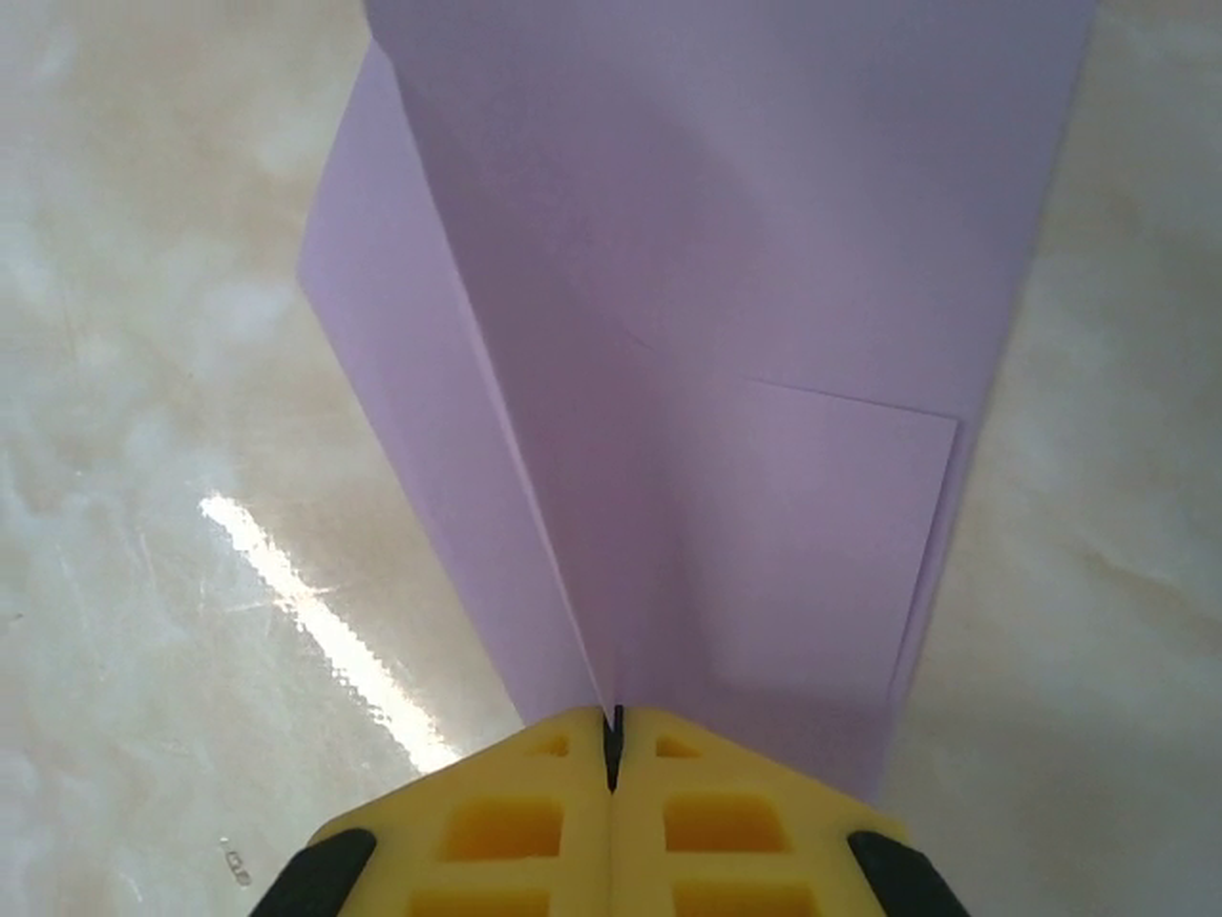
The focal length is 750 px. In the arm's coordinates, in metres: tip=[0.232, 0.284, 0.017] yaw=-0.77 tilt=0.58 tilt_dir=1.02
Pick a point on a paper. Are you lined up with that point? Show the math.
Paper: pixel (663, 272)
Going straight down, the gripper lands at: (624, 735)
Error right in the picture: about 0.006 m
Error up in the picture: about 0.064 m
Picture right, in the arm's axes = (cos(yaw), sin(yaw)) = (cos(-0.77), sin(-0.77)) = (0.718, -0.696)
Picture up, in the arm's axes = (-sin(yaw), cos(yaw)) = (0.696, 0.718)
Move = error right * picture right + error up * picture up = 0.006 * (0.718, -0.696) + 0.064 * (0.696, 0.718) = (0.049, 0.042) m
New position = tip + move = (0.232, 0.284) + (0.049, 0.042) = (0.281, 0.326) m
Length of the move = sqrt(0.049^2 + 0.042^2) = 0.065 m
Lined up (within 0.02 m)? 0.065 >= 0.02, so no
